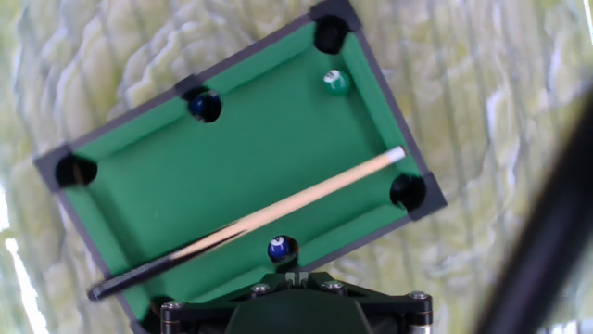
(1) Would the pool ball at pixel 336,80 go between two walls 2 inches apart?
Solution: yes
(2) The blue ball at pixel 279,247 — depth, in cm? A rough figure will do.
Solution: Roughly 46 centimetres from the viewpoint.
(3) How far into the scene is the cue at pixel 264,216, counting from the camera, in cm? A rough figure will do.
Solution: Looks like 42 centimetres.
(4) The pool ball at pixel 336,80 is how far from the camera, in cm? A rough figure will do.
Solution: It's 41 centimetres away.
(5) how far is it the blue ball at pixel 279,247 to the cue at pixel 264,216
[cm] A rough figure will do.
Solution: It's about 5 centimetres.
